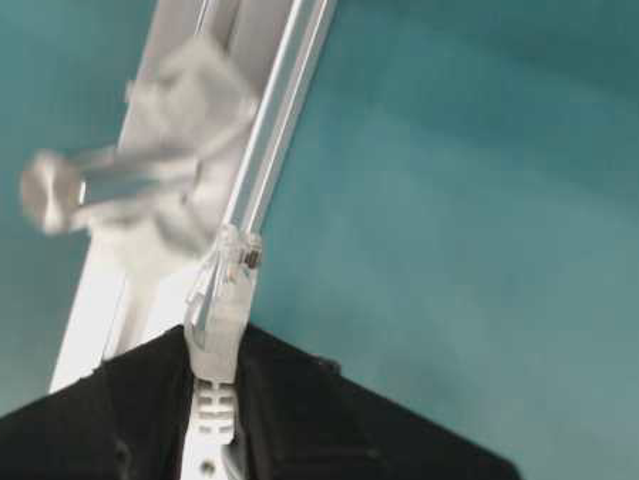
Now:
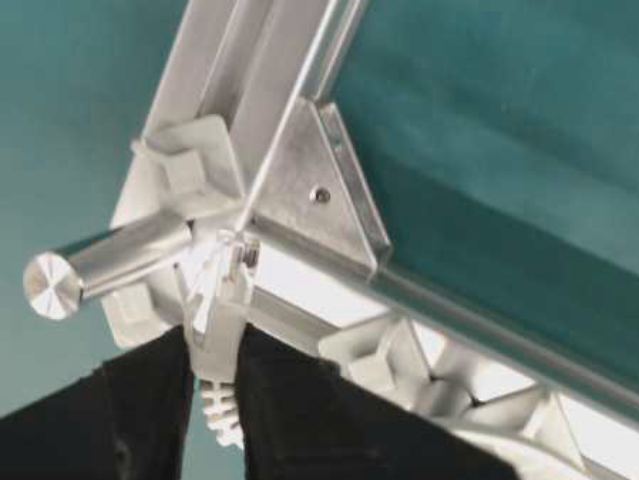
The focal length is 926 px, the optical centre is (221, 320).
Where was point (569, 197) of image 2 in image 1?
hidden
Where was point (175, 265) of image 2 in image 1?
out of view
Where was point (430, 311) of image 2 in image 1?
out of view
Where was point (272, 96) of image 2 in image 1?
hidden
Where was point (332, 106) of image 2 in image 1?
hidden
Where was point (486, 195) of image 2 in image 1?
hidden
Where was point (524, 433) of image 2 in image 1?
out of view
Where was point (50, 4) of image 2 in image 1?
out of view
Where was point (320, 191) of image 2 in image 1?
[203, 467]
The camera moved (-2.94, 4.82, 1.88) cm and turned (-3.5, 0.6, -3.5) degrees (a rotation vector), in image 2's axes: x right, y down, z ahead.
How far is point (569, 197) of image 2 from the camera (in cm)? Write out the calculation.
Same point in image 1: hidden, so can't triangulate
Depth ≈ 20.0 cm
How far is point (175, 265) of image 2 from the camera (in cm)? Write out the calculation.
Same point in image 1: out of view, so can't triangulate
Depth ≈ 20.4 cm
